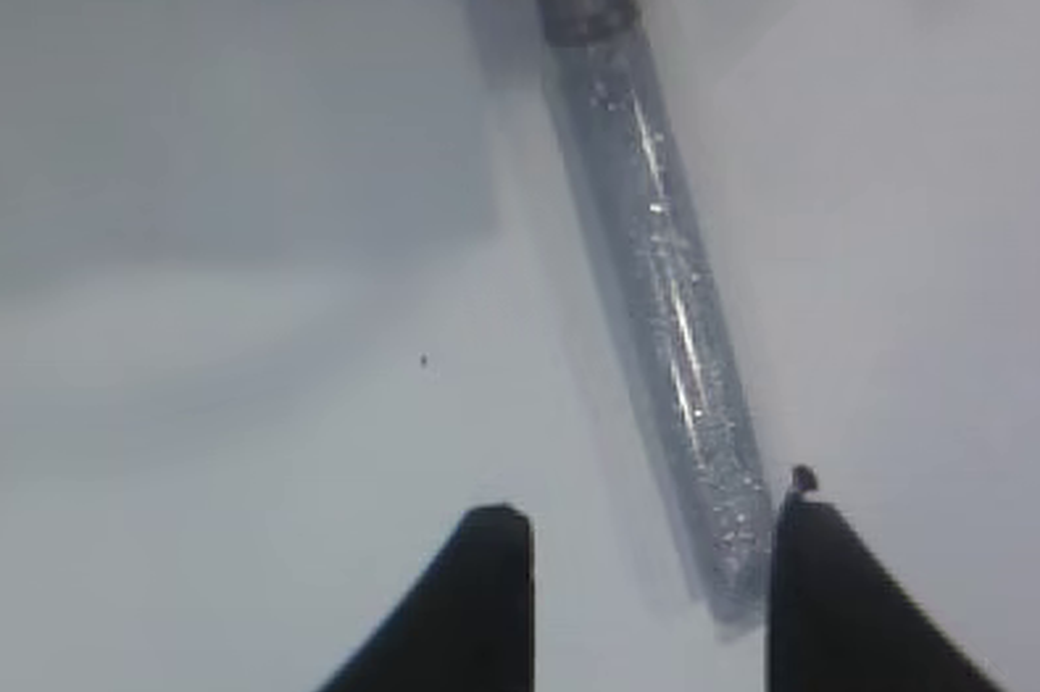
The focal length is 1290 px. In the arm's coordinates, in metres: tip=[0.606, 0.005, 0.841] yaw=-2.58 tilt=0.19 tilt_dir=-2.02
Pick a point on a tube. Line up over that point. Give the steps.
Tube: pixel (622, 211)
Spot straight below the gripper: (567, 340)
Gap right in the picture ≈ 0.008 m
Gap up in the picture ≈ 0.020 m
Picture right, in the arm's axes = (cos(yaw), sin(yaw)) = (cos(-2.58), sin(-2.58)) = (-0.846, -0.533)
Picture up, in the arm's axes = (-sin(yaw), cos(yaw)) = (0.533, -0.846)
Move = gap right · picture right + gap up · picture up = 0.008 · (-0.846, -0.533) + 0.020 · (0.533, -0.846) = (0.004, -0.021) m
New position = tip + move = (0.606, 0.005) + (0.004, -0.021) = (0.610, -0.016) m
Distance to move = √(0.004² + (-0.021)²) = 0.021 m
Lined up before the move (within 0.02 m)? 0.021 ≥ 0.02, so no
